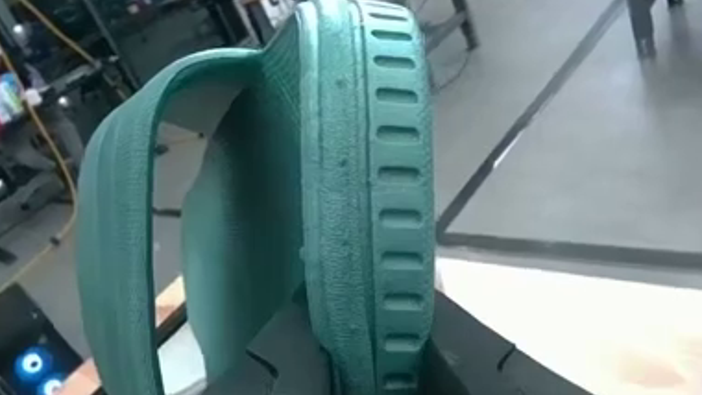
Prompt: Work out how far the spot at pixel <102, 67> is from the camera's viewpoint. Answer in feet. Leave out the unit.
Response: 15.0

Prompt: What's the z-distance of the spot at pixel <610, 24> from the camera in feet? Leave out the unit.
Response: 10.9

Prompt: Is the spot at pixel <231, 2> nearer than 21 feet to the camera or not? Yes or no?
Response: yes

Prompt: Depth estimate for the spot at pixel <608, 8>, please. Answer in feet. Leave out the unit.
Response: 11.7

Prompt: Check whether the distance from the camera to the spot at pixel <680, 227> exceeds 4.5 feet. Yes or no?
Response: yes

Prompt: how far is it the spot at pixel <566, 205> to the spot at pixel <610, 24>
Answer in feet. Leave out the unit.
Response: 5.3

